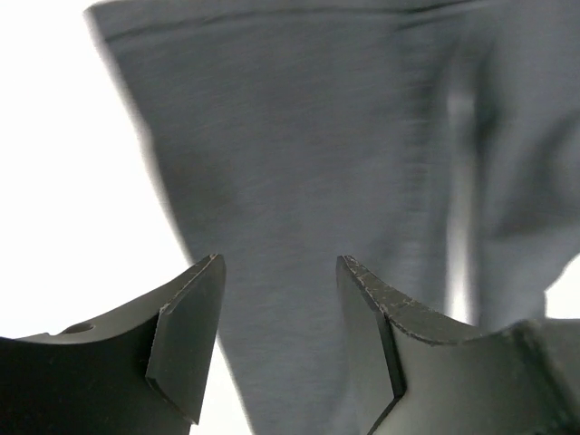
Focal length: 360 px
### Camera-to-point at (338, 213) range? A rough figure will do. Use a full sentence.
The camera sees the point at (338, 213) at a depth of 0.22 m.

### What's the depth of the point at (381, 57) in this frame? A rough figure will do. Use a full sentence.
The camera sees the point at (381, 57) at a depth of 0.21 m.

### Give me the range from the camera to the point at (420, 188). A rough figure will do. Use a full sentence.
As far as I can tell, the point at (420, 188) is 0.23 m from the camera.

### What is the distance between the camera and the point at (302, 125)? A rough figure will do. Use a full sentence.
From the viewpoint of this photo, the point at (302, 125) is 0.20 m away.

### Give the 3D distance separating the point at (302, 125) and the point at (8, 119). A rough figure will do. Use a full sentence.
The distance of the point at (302, 125) from the point at (8, 119) is about 0.14 m.

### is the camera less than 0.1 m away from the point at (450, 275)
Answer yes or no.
No.

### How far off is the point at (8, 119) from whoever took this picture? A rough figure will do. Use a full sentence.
The distance between the lens and the point at (8, 119) is 0.15 m.

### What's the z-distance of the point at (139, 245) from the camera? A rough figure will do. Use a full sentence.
Measured from the camera, the point at (139, 245) is 0.19 m away.

